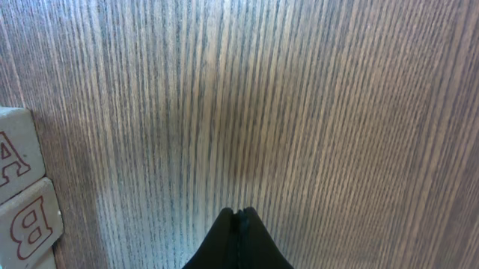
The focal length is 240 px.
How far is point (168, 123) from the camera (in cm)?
9.9
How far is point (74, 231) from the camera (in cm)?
11.2
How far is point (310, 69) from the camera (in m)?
0.095
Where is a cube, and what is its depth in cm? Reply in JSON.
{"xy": [22, 167], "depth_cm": 9.0}
